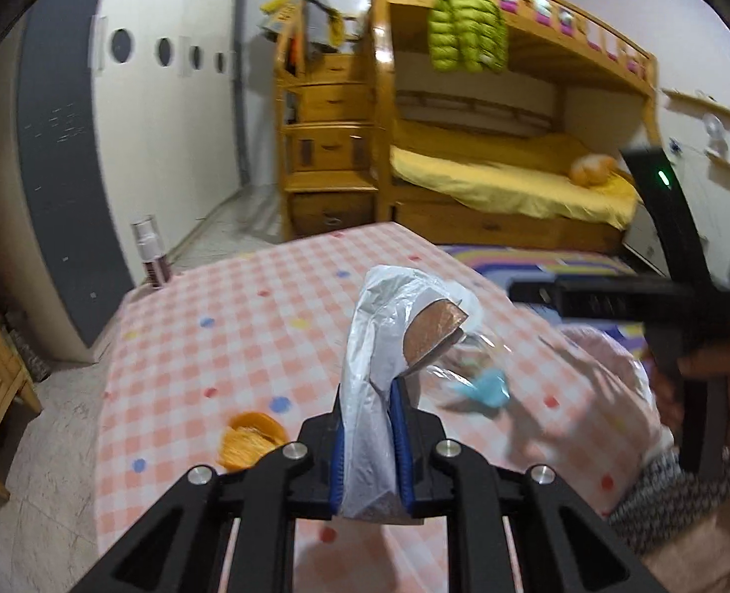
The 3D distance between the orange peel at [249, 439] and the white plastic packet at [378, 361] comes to 11 cm.
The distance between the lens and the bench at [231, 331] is 27 cm.
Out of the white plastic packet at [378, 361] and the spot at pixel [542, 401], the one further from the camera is the spot at pixel [542, 401].
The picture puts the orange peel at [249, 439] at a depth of 16 cm.
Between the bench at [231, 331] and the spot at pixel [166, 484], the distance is 16 cm.
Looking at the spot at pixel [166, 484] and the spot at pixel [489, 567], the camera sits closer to the spot at pixel [489, 567].
